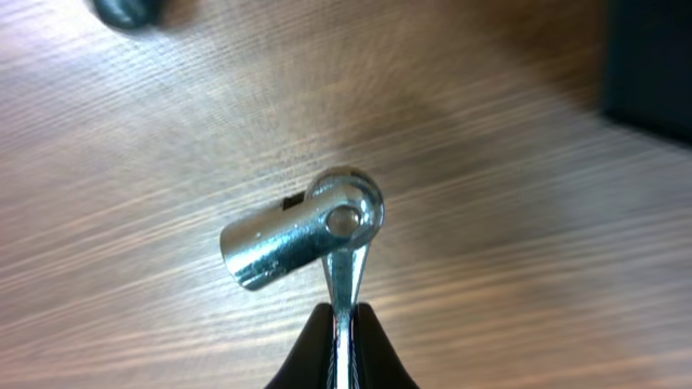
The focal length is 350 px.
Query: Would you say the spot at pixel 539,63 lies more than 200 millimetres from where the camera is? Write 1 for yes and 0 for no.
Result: 0
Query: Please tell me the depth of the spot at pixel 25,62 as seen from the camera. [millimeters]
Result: ~115 millimetres
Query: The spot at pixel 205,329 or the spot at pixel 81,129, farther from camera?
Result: the spot at pixel 205,329
